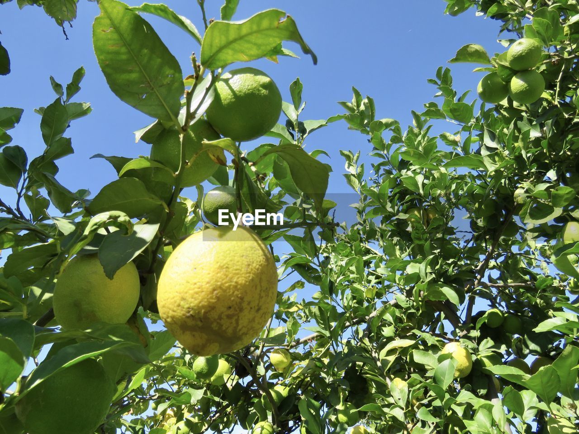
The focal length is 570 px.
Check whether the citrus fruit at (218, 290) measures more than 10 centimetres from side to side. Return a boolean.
False

